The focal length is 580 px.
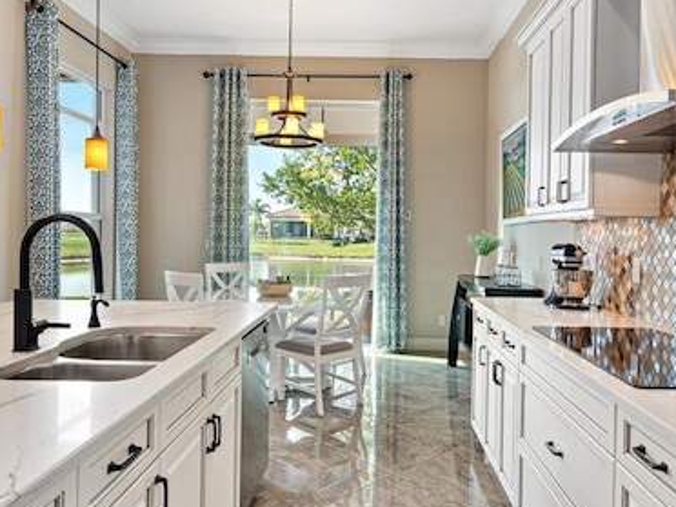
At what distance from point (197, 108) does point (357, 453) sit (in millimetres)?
4135

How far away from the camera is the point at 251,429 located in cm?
255

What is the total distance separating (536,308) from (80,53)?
4.39 m

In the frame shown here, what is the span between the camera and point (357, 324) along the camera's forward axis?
423cm

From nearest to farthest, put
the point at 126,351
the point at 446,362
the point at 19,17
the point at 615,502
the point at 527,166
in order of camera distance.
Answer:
1. the point at 615,502
2. the point at 126,351
3. the point at 527,166
4. the point at 19,17
5. the point at 446,362

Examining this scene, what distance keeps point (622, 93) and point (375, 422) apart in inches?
100

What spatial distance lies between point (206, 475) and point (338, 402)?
2.48 m

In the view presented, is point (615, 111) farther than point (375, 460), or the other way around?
point (375, 460)

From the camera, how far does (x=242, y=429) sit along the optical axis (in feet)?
7.84

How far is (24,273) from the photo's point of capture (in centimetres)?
176

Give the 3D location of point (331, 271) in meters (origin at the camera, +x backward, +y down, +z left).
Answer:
(-6.39, 0.20, 0.06)

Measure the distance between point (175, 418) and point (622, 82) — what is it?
2.08m

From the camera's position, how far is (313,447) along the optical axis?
3.41 m

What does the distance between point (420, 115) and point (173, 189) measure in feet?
8.85

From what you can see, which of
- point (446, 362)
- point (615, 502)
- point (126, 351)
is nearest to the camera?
point (615, 502)

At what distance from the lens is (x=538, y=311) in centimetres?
282

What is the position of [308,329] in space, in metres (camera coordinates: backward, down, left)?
(-4.47, 0.58, 0.22)

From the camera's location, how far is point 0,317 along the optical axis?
2461 mm

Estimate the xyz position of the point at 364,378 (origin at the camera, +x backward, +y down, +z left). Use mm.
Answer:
(-4828, 1042, -230)

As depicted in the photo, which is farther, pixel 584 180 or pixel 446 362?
pixel 446 362

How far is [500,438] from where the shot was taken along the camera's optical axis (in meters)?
2.69

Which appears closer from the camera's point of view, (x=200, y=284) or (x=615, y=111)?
(x=615, y=111)

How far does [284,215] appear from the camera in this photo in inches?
249
